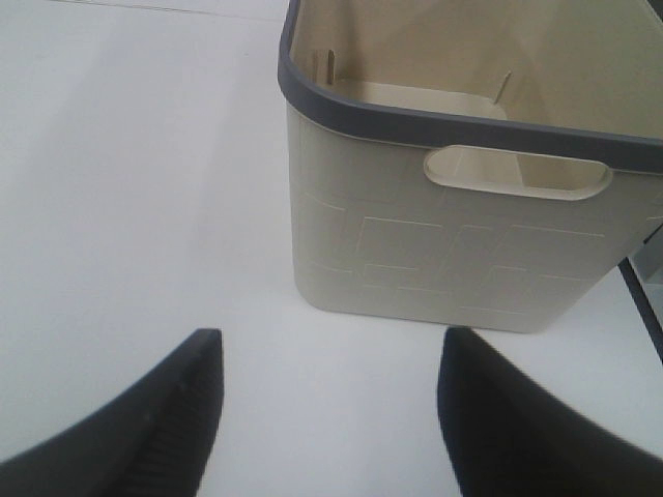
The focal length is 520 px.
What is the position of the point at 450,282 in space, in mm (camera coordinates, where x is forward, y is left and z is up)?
(356, -81, -35)

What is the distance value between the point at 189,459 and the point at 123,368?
0.301 metres

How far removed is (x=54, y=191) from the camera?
0.459 metres

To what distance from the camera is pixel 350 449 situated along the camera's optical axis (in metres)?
0.349

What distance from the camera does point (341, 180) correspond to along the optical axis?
11.17 inches

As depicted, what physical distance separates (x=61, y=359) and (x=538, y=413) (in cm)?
36.4

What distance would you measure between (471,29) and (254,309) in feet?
1.255

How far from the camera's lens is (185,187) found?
48.0 centimetres

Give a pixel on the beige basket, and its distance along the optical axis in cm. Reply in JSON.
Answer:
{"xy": [466, 250], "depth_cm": 32.3}

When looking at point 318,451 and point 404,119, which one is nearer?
point 404,119

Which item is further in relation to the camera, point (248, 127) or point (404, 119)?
point (248, 127)

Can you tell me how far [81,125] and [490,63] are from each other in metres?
0.440

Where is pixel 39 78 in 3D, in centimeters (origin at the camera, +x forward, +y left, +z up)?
(55.4, 30.9, 16.2)

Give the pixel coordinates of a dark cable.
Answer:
(642,312)

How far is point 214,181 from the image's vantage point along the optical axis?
48.9 centimetres

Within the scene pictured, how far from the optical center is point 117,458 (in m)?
0.068

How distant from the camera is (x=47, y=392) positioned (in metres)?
0.349

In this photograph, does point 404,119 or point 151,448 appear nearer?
point 151,448

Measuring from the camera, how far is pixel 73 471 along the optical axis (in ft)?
0.212
